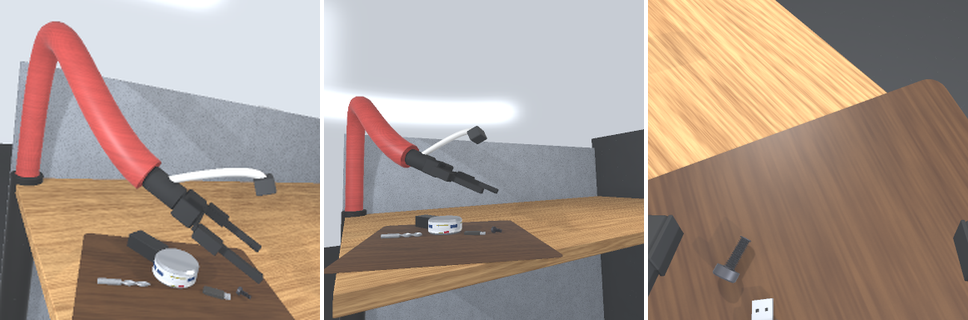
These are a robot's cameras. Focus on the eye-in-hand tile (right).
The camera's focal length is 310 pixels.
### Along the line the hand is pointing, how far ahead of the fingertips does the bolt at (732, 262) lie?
Approximately 2.9 centimetres.

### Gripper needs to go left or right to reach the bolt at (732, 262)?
It's left for the bolt at (732, 262).

